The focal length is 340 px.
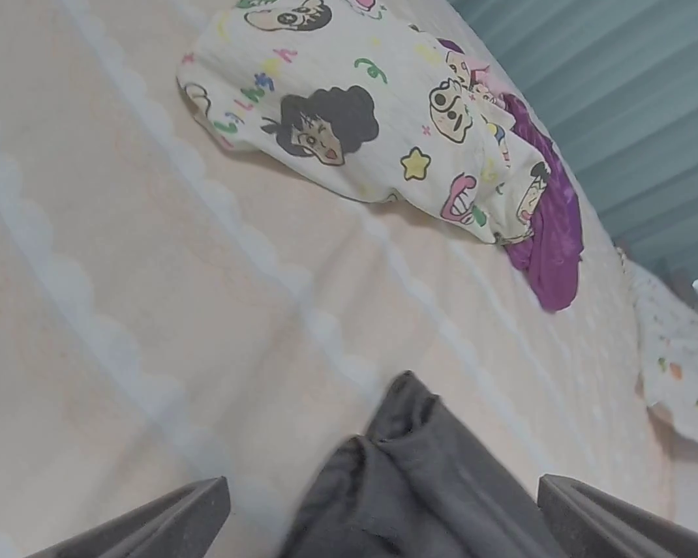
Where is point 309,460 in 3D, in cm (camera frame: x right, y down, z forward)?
(-1.8, 7.6, 13.1)

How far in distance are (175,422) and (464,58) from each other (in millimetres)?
469

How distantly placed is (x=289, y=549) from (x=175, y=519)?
0.229 feet

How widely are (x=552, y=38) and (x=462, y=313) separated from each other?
1.49 metres

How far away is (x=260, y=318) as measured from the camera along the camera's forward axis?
0.14 meters

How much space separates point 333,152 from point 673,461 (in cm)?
113.1

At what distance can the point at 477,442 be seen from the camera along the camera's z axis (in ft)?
0.53

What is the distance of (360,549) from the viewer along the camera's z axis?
11.3cm

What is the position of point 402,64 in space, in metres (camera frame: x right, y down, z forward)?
(0.030, -0.132, 0.191)

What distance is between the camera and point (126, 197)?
5.14 inches

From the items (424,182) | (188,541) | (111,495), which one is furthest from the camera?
(424,182)

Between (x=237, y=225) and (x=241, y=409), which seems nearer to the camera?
(x=241, y=409)

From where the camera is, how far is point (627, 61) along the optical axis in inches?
37.49

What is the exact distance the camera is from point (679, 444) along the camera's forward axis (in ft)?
2.03

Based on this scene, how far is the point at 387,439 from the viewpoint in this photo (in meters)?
0.15

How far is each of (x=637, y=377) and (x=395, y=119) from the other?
31.60 inches

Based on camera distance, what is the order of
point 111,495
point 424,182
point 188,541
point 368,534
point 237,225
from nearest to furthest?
point 188,541 < point 111,495 < point 368,534 < point 237,225 < point 424,182

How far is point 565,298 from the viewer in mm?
343

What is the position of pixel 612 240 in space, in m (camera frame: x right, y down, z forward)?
(1.236, -0.213, 1.332)

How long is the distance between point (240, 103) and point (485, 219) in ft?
0.75

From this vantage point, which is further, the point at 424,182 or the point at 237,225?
the point at 424,182

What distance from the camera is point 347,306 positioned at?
6.95 inches

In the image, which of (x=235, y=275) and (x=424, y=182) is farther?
(x=424, y=182)
